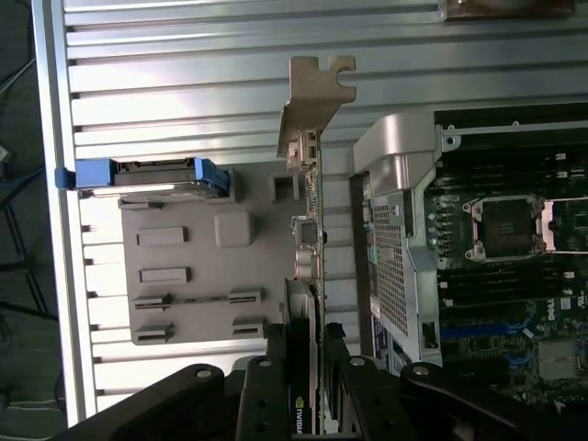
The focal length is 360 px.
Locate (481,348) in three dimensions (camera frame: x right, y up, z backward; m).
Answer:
(0.223, -0.146, -0.423)

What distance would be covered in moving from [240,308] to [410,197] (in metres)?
0.244

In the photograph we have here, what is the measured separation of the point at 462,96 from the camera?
44.0 cm

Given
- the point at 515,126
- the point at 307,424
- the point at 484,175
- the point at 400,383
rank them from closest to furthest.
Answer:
1. the point at 400,383
2. the point at 307,424
3. the point at 515,126
4. the point at 484,175

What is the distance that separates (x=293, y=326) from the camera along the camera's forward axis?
0.140 m

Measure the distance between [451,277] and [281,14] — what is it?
1.228 ft

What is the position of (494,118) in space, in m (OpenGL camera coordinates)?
(0.152, 0.080, -0.270)

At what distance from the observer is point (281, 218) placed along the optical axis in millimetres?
431

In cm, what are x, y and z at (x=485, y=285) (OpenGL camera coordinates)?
(22.5, -7.0, -42.0)

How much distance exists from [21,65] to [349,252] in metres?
1.460

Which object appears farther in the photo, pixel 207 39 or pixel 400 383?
pixel 207 39

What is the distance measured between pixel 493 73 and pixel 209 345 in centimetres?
48.2

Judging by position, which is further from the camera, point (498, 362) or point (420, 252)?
point (498, 362)

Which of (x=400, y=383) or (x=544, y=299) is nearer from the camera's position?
(x=400, y=383)

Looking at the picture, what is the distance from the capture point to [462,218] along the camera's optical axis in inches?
16.50

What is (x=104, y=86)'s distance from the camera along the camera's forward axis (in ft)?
1.424

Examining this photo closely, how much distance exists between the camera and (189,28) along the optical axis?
43.4cm

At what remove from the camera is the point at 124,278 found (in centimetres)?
43.5

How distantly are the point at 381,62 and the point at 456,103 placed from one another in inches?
4.08

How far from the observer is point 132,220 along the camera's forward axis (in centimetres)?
42.5

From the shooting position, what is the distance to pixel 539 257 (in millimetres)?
421

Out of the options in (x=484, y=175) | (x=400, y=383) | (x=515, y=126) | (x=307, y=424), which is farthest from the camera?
(x=484, y=175)

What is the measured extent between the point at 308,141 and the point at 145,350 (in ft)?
1.286
